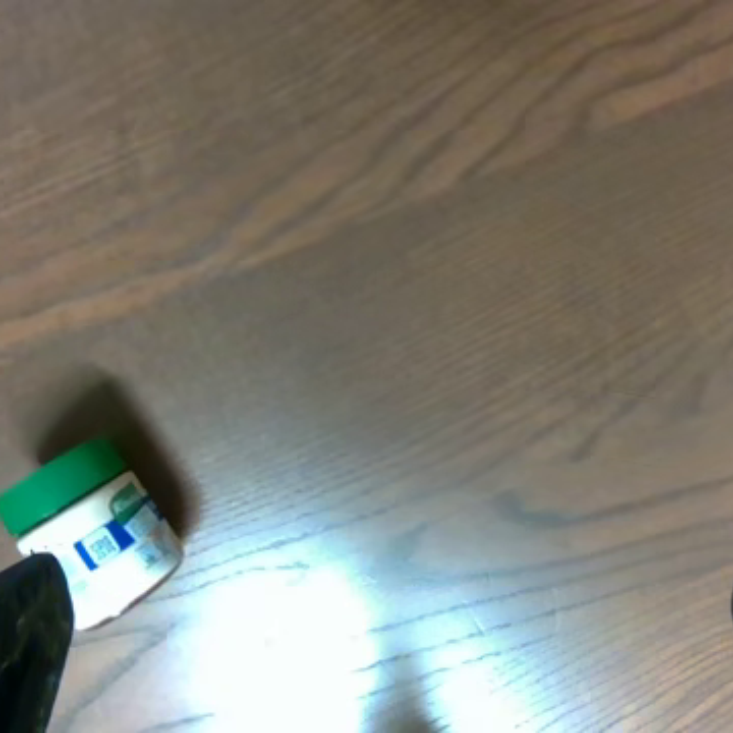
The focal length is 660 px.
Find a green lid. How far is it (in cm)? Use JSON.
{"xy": [66, 479], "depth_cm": 33.0}
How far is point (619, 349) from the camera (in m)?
0.397
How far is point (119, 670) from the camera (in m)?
0.399
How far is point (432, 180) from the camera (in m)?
0.386
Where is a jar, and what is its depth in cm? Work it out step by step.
Location: (80, 516)
Opposite edges: (44, 466), (137, 599)
Size in pixels = sqrt((137 - 44)^2 + (599 - 466)^2) = 162 px
True size: about 8.2 cm
Distance = focal length * true size / size in pixels = 660 * 8.2 / 162 = 33.4 cm
